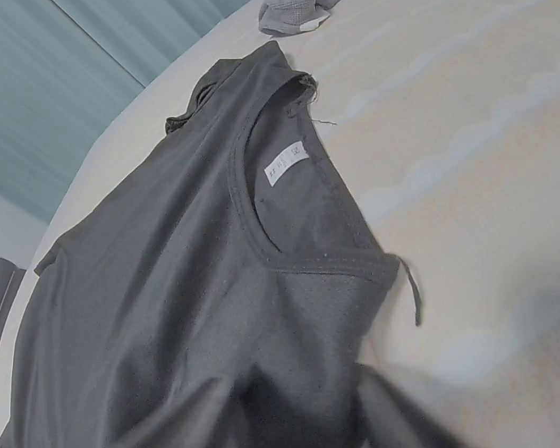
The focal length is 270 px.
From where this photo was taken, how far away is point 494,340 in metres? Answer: 0.070
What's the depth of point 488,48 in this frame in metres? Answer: 0.129
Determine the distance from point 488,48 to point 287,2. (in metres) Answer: 0.250
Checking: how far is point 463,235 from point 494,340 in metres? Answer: 0.041
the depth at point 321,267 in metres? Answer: 0.116
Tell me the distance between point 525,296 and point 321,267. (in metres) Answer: 0.079
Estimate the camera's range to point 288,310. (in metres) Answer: 0.127
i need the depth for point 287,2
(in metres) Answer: 0.280
